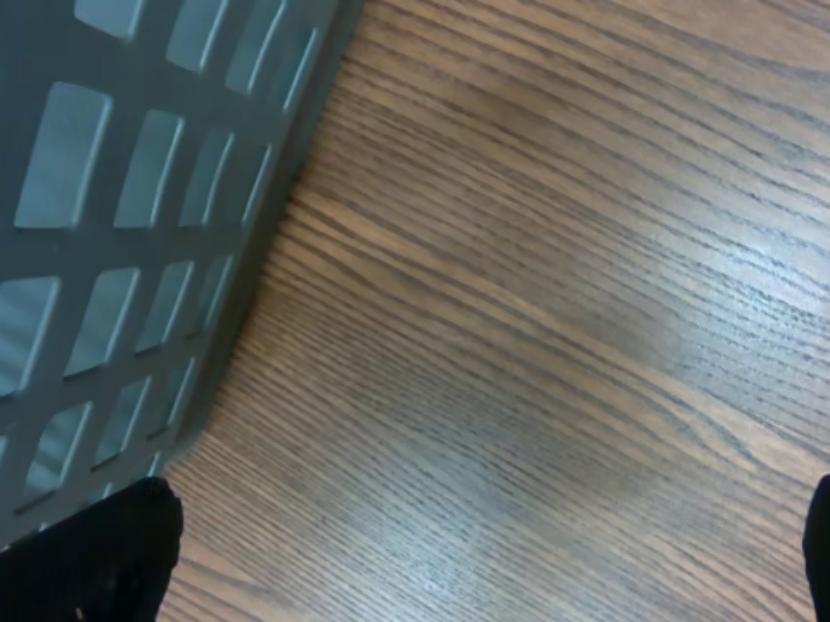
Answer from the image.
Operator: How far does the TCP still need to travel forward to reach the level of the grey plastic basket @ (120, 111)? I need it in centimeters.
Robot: 4.4cm
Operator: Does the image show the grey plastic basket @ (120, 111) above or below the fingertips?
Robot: above
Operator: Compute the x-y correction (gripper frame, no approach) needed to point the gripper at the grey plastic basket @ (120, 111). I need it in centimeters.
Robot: left: 6.9cm / up: 6.0cm
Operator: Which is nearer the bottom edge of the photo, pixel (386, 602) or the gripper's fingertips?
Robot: pixel (386, 602)
